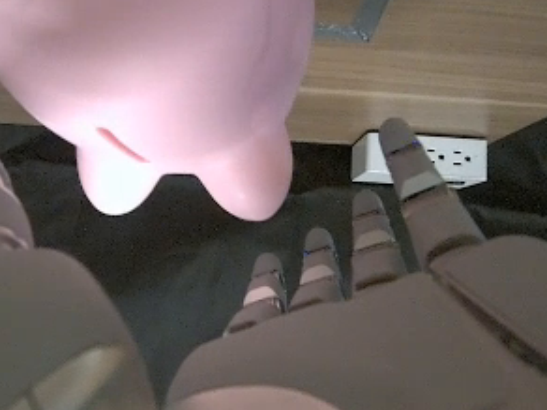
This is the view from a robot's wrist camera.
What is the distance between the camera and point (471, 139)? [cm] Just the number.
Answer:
49.7
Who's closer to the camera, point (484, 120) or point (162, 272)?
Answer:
point (484, 120)
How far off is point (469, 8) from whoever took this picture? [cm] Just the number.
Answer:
25.7
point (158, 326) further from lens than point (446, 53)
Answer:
yes
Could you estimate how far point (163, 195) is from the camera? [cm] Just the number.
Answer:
54.2
